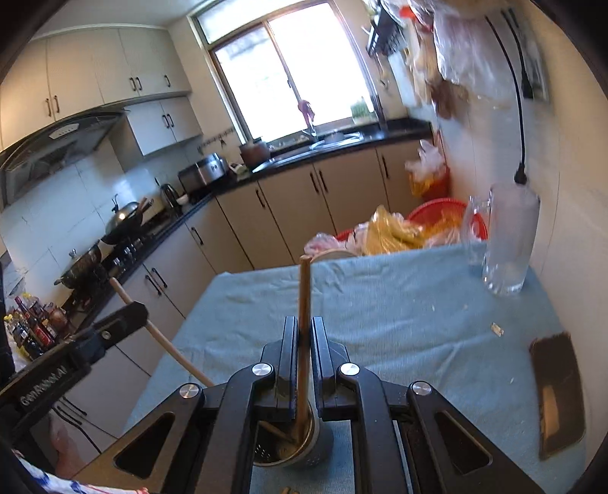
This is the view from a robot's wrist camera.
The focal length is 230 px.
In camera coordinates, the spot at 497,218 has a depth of 21.9 cm.
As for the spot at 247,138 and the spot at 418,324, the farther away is the spot at 247,138.
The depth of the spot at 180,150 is 182.3 cm.
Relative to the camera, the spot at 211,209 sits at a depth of 145.6 cm.
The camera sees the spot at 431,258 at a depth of 37.5 cm.
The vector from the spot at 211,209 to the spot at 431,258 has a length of 140.6 cm.
